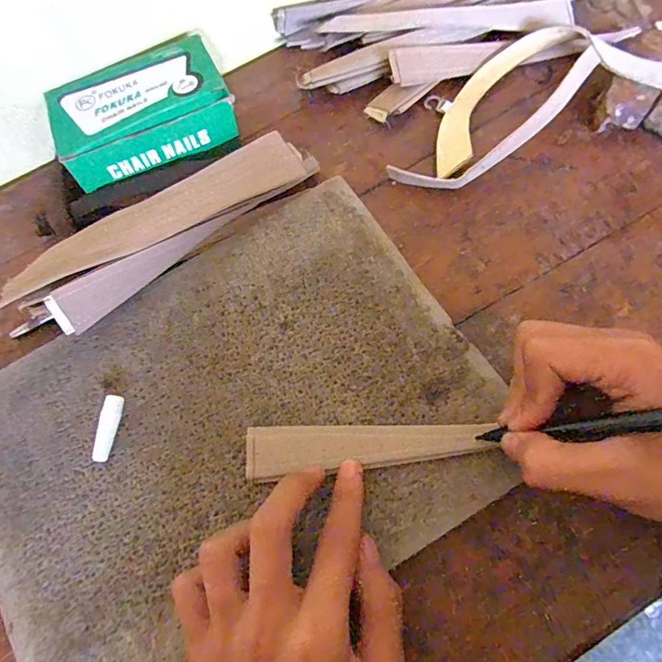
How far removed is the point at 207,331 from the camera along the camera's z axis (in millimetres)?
286

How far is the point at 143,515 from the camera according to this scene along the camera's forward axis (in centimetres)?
25.0

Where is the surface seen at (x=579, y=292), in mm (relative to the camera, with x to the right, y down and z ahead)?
(157, -24, 308)

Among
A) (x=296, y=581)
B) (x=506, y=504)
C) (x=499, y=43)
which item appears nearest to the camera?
(x=296, y=581)

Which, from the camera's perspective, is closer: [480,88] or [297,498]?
[297,498]

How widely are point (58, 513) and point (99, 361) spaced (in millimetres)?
88

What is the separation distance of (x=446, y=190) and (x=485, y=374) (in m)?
0.138

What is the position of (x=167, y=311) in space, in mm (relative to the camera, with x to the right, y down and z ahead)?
(-104, -12, 291)

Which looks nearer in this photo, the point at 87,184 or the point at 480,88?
the point at 87,184

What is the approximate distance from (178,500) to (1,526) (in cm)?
9.8

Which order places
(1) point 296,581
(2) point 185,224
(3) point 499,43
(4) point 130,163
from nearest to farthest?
(1) point 296,581, (2) point 185,224, (4) point 130,163, (3) point 499,43

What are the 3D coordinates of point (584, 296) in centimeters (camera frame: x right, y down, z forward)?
(16.0, -2.2, 30.6)

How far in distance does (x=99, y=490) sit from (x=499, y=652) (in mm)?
227

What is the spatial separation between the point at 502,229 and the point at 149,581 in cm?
30.2

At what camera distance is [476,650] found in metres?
0.242

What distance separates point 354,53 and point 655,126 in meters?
0.219

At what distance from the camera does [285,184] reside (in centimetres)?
30.9

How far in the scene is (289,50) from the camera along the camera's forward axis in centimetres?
38.8

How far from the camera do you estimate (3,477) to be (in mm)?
255

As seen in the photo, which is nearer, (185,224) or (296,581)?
(296,581)

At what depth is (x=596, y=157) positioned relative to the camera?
0.341 meters

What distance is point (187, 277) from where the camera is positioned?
11.70 inches

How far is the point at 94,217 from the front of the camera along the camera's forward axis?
0.312 meters
